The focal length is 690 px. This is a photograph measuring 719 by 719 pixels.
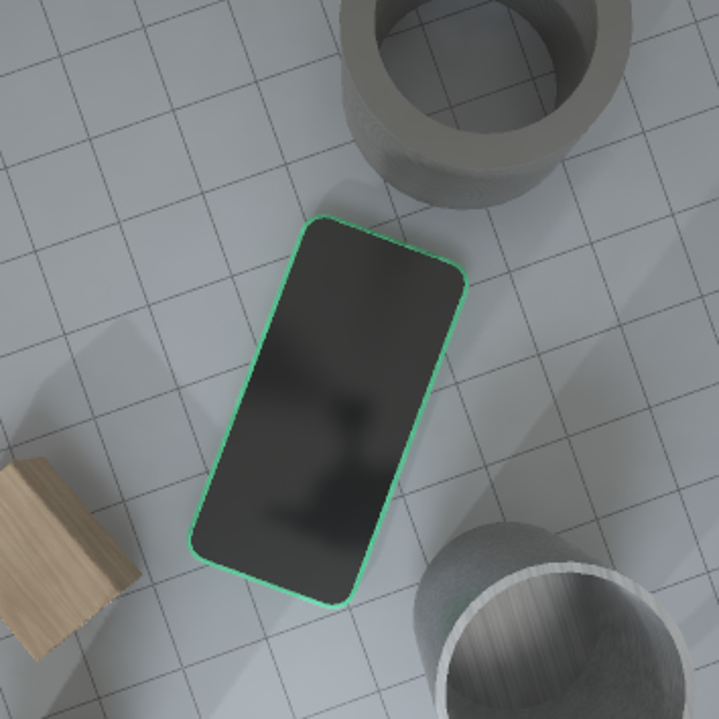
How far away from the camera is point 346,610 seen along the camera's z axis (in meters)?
0.27

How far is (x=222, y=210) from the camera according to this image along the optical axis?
11.26 inches

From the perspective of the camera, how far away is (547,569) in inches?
7.92

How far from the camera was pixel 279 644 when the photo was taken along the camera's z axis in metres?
0.27

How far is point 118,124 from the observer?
11.35 inches

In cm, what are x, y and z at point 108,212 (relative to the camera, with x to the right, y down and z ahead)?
(-10.1, -5.9, 28.6)

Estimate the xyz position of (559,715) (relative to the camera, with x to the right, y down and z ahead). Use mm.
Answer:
(76, 136, 254)

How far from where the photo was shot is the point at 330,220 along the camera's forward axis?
0.911ft

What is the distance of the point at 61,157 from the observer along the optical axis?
28.7 centimetres

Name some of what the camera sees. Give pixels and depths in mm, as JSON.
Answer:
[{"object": "phone", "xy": [328, 411], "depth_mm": 272}, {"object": "block", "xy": [35, 553], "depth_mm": 247}, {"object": "mug", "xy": [553, 679], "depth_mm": 269}]

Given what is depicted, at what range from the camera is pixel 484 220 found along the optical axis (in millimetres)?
287
